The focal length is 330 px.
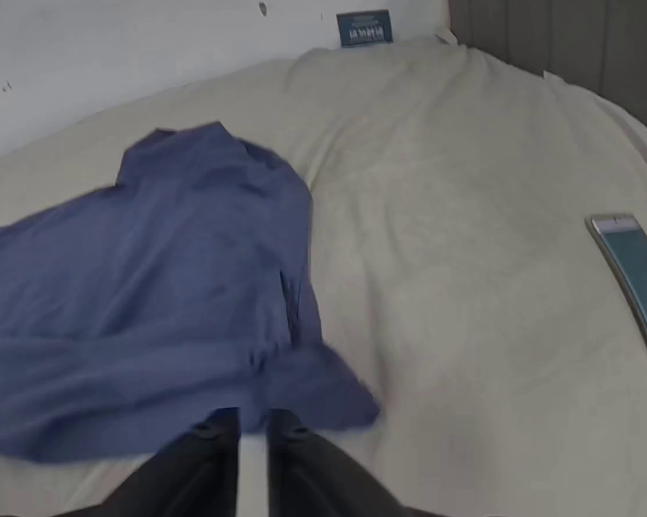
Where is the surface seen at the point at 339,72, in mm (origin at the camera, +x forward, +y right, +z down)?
(656, 51, -400)

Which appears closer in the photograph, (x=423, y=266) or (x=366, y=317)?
(x=366, y=317)

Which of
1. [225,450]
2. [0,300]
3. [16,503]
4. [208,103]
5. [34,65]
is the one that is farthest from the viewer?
[34,65]

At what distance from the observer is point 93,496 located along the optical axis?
135 mm

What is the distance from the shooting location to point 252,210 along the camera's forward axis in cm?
31.5

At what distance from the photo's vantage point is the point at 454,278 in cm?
24.3

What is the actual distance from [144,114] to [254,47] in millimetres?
456

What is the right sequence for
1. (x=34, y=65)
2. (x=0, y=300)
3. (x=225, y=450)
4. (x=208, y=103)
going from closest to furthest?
(x=225, y=450) < (x=0, y=300) < (x=208, y=103) < (x=34, y=65)

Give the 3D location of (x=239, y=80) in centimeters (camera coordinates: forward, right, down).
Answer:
(75.0, -19.3, -45.4)

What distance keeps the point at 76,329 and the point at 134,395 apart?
0.370 feet

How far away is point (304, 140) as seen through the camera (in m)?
0.413

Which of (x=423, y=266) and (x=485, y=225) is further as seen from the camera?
(x=485, y=225)

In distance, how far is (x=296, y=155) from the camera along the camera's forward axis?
0.387 meters

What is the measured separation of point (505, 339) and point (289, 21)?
1.057 meters

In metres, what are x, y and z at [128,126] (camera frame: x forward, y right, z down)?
(0.627, -0.430, -0.310)

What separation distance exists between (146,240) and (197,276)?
0.303 ft

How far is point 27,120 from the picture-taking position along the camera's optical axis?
32.80 inches

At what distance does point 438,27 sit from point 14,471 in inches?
54.27

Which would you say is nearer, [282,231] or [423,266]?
[423,266]

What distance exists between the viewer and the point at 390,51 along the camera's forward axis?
784 millimetres

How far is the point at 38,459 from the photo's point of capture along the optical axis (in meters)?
0.142

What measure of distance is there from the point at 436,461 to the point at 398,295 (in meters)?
0.117

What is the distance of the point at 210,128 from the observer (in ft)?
1.257
